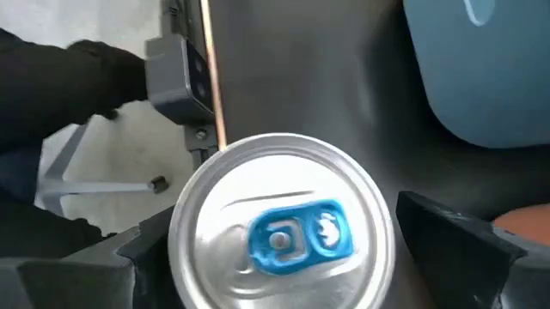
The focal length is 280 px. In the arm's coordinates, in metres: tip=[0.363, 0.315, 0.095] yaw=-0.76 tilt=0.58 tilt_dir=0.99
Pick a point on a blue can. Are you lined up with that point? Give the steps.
Blue can: at (282, 230)
Where the gripper would land: (305, 203)
Offset right in the image ~ -0.006 m
Offset up in the image ~ -0.008 m
Image right, in the arm's axes = (cos(yaw), sin(yaw)) = (cos(-0.76), sin(-0.76)) = (0.725, -0.689)
Image up, in the arm's axes = (-sin(yaw), cos(yaw)) = (0.689, 0.725)
Move = offset right * image right + offset up * image up = -0.006 * (0.725, -0.689) + (-0.008) * (0.689, 0.725) = (-0.010, -0.002) m
New position = tip + move = (0.363, 0.315) + (-0.010, -0.002) = (0.353, 0.313) m
Length of the move = sqrt((-0.010)**2 + (-0.002)**2) = 0.010 m
Lined up (within 0.02 m)? 0.010 < 0.02, so yes
